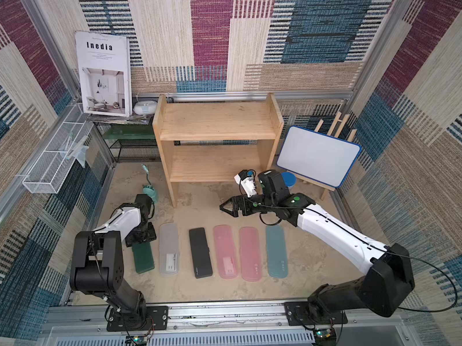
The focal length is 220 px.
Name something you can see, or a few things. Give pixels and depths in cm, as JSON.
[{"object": "black pencil case", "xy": [201, 258], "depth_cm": 86.4}, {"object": "plain pink pencil case", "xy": [250, 247], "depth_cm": 91.0}, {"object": "wooden shelf unit", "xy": [197, 141], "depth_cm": 119.3}, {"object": "black wire rack green top", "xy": [128, 143], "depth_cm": 117.1}, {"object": "white wire mesh basket", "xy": [47, 176], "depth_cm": 71.5}, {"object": "blue framed whiteboard", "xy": [302, 148], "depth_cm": 95.0}]
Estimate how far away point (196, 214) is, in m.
1.026
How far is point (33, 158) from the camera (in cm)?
70.0
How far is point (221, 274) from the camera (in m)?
0.845
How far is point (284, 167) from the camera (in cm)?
107.5
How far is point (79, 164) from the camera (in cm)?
77.8
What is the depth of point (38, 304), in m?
0.732
